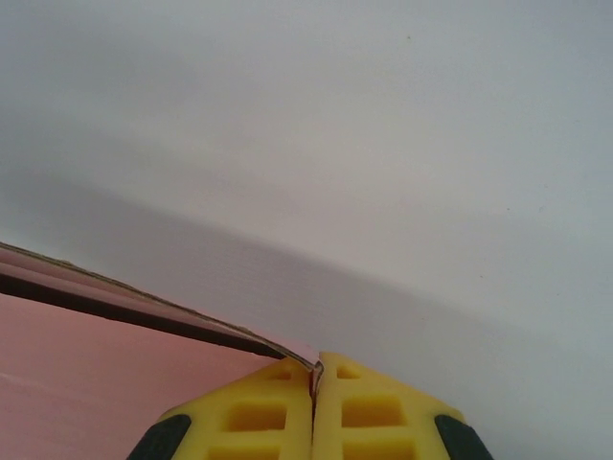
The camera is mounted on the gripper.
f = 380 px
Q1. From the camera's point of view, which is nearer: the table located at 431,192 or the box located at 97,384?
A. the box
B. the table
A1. A.

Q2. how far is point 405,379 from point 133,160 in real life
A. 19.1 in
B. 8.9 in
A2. B.

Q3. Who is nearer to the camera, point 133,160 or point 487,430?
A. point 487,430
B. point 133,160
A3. A.

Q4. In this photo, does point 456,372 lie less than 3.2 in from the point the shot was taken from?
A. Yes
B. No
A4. B.

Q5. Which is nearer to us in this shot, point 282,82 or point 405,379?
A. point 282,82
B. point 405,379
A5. B.

